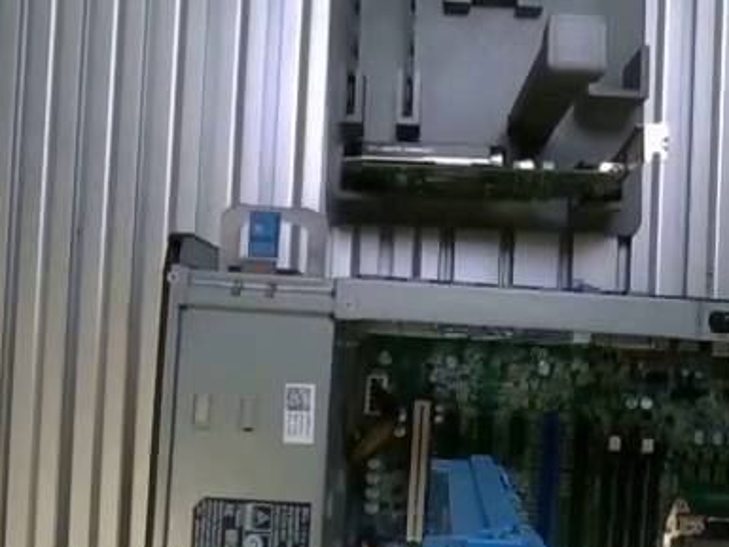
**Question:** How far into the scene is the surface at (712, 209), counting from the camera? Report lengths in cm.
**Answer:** Maybe 48.4 cm.

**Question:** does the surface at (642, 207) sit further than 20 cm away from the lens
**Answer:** yep

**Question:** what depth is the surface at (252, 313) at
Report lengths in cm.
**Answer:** Close to 32.4 cm.

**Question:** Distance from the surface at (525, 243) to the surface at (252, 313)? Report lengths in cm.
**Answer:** I get 22.9 cm.

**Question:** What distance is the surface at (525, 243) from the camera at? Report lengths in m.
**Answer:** Its depth is about 0.489 m.

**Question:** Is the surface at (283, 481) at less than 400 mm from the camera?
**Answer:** yep

